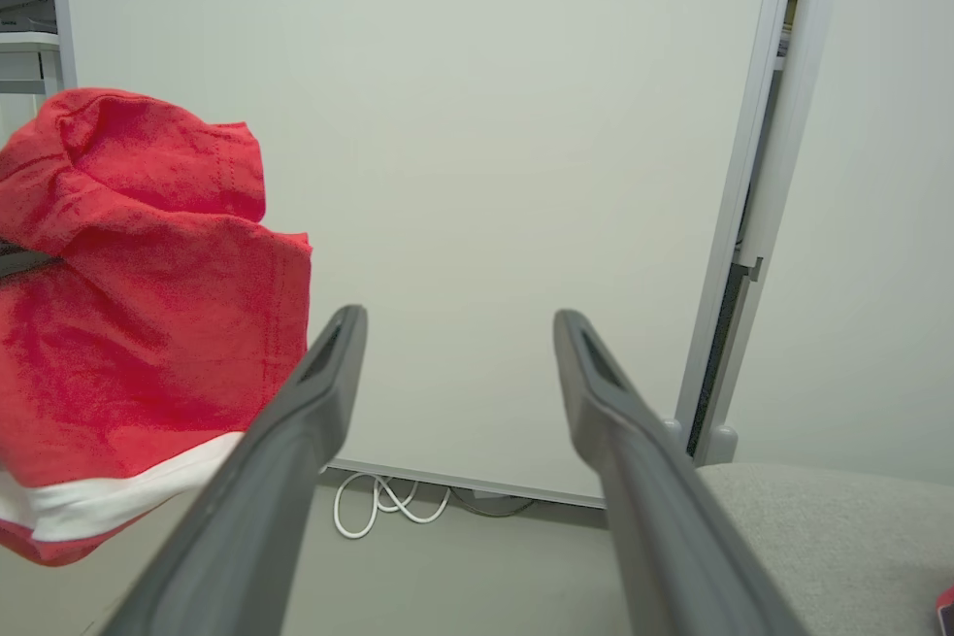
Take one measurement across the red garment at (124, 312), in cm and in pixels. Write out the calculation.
Real size ≈ 17.1 cm
Endpoints: (98, 544), (149, 98)
Size in pixels = √((149 - 98)² + (544 - 98)²) = 449 px
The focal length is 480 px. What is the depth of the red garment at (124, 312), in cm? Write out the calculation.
Depth = focal length × real size / size in pixels = 480 × 17.1 / 449 = 18.3 cm
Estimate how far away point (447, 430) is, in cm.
79.7
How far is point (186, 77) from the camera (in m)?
0.686
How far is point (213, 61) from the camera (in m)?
0.673
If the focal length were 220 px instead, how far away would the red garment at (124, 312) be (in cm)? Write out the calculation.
Depth = focal length × real size / size in pixels = 220 × 17.1 / 449 = 8.4 cm
